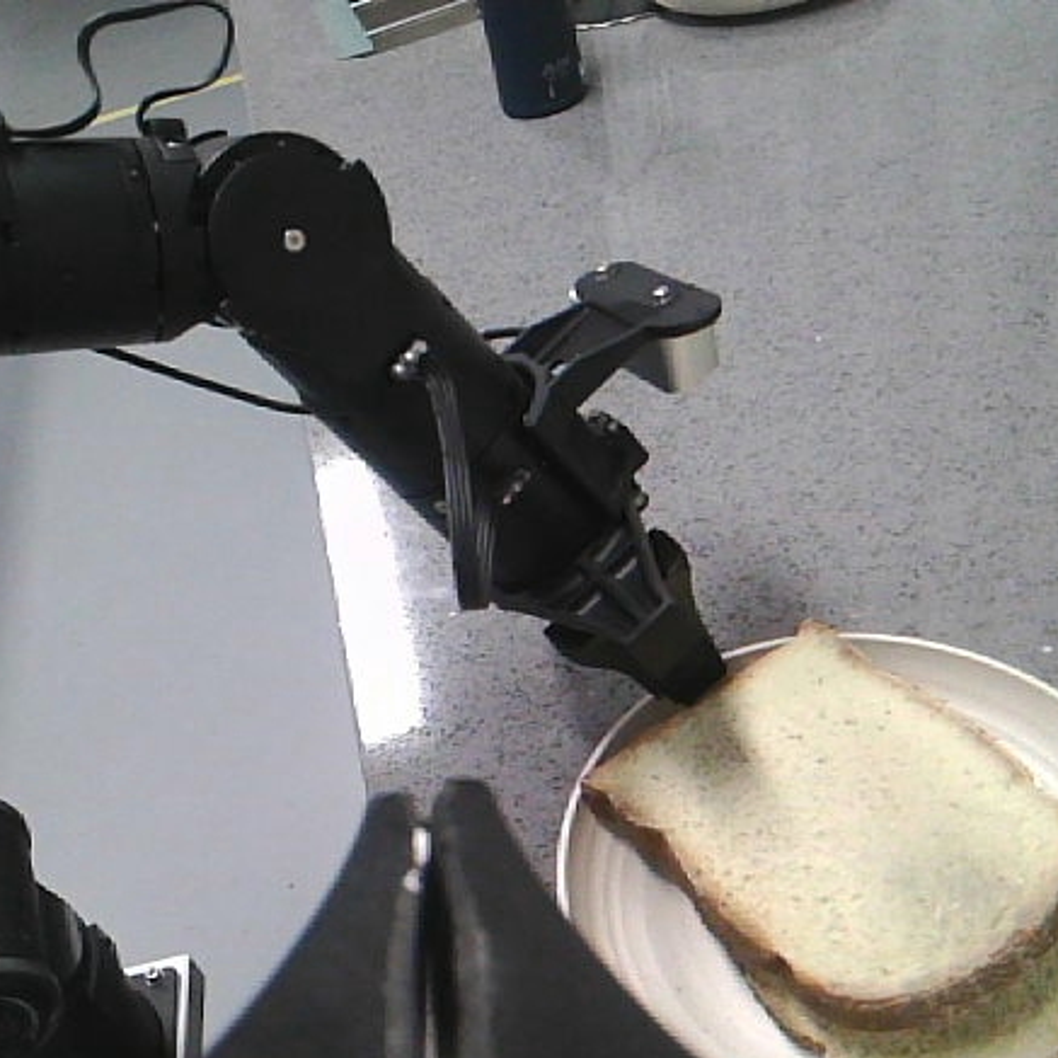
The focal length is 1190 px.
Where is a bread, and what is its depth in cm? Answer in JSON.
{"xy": [875, 858], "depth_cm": 36.2}
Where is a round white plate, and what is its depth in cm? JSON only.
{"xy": [637, 921], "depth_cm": 42.4}
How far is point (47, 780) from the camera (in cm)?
173.4
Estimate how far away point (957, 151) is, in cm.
74.7
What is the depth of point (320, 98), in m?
1.089
